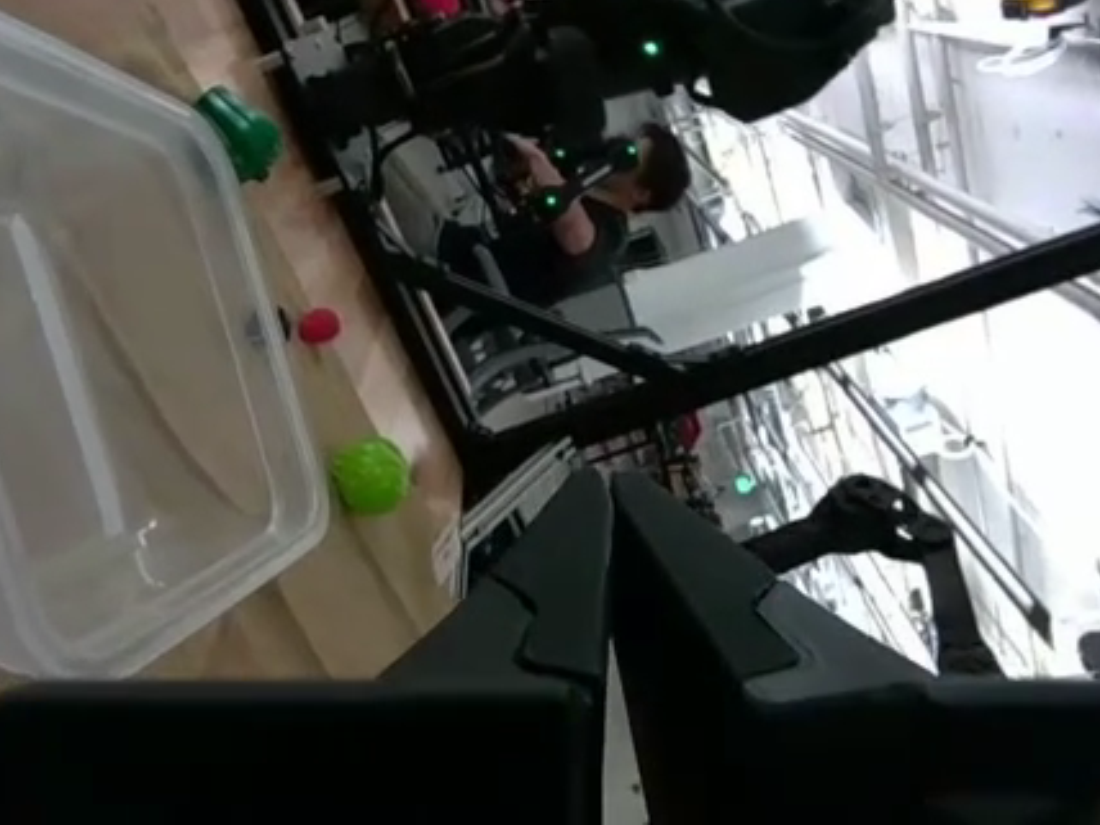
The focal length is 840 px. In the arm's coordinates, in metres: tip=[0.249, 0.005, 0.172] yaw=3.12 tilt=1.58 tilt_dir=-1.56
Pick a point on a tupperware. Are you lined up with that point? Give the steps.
Tupperware: at (3, 363)
Spot straight below the gripper: left of the picture
Error right in the picture ≈ -0.039 m, ignoring height (the point only appears right of the landing spot because of the viewpoint)
Error up in the picture ≈ 0.165 m
Picture right, in the arm's axes = (cos(yaw), sin(yaw)) = (cos(3.12), sin(3.12)) = (-1.000, 0.022)
Picture up, in the arm's axes = (-sin(yaw), cos(yaw)) = (-0.022, -1.000)
Move = error right × picture right + error up × picture up = -0.039 × (-1.000, 0.022) + 0.165 × (-0.022, -1.000) = (0.035, -0.166) m
Goal = tip + move = (0.249, 0.005) + (0.035, -0.166) = (0.284, -0.161) m
Length of the move = √(0.035² + (-0.166)²) = 0.170 m
Lined up (within 0.02 m)? 0.170 ≥ 0.02, so no
